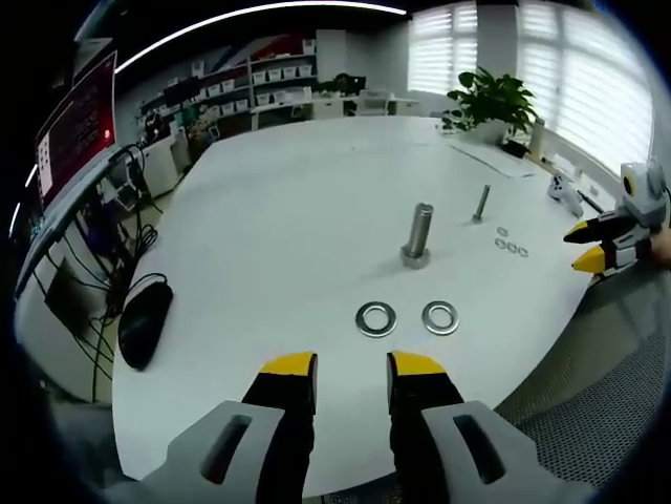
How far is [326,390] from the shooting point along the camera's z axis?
0.144 metres

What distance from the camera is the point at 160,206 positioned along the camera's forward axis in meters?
2.120

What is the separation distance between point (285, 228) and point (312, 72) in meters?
5.319

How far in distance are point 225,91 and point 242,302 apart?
550.0 cm

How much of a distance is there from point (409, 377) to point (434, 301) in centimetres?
13.5

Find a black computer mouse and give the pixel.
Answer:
(144, 320)

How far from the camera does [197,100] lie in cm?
320.0

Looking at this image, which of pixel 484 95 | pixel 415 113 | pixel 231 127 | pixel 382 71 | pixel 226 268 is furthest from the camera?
pixel 231 127

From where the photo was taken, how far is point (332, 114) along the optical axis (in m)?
2.516

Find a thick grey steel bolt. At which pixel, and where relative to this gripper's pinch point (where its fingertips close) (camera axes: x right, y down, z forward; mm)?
[418, 235], offset (71, -69, 84)

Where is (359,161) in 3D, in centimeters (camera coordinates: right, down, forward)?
(2.3, -20.9, 46.4)

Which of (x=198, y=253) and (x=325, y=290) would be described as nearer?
(x=325, y=290)

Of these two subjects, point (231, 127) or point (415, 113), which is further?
point (231, 127)

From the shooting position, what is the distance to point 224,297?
0.675ft

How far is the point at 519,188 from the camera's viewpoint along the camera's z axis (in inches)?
16.05

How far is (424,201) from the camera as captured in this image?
1.098 ft

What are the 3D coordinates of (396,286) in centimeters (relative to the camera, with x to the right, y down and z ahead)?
(4.8, 3.1, 21.5)

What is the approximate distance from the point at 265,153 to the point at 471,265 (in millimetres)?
577

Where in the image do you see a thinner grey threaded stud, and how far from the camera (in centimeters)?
(481,203), 27.4 centimeters

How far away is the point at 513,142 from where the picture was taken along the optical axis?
2.152ft

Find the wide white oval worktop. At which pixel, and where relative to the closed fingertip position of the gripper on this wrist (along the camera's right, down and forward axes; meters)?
[304, 210], offset (-0.062, -0.116, 0.194)
